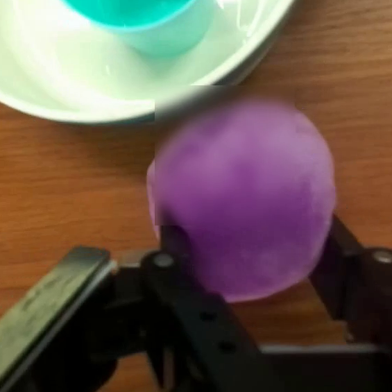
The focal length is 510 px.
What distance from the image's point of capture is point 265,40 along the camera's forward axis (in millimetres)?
142

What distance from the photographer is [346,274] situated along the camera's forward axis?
0.452ft

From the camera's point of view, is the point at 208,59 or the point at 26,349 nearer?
the point at 26,349

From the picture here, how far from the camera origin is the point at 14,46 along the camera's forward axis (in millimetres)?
193

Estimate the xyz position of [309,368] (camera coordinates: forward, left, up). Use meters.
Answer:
(0.095, -0.020, -0.031)

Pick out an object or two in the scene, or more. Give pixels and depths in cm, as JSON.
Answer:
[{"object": "purple toy", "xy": [255, 188], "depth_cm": 14.8}]

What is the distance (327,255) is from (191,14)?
0.262 feet

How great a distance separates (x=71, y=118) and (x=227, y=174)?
48 mm

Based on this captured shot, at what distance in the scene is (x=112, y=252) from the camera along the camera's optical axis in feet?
0.683

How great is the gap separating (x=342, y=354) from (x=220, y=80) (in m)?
0.078

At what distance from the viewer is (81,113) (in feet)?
0.467

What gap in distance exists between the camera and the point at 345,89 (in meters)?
0.193

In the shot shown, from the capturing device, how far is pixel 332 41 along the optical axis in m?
0.192

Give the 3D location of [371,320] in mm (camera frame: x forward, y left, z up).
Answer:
(110, -37, -26)

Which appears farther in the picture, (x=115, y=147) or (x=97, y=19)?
(x=115, y=147)

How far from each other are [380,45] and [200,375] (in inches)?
5.96

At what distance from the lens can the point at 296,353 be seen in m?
0.099
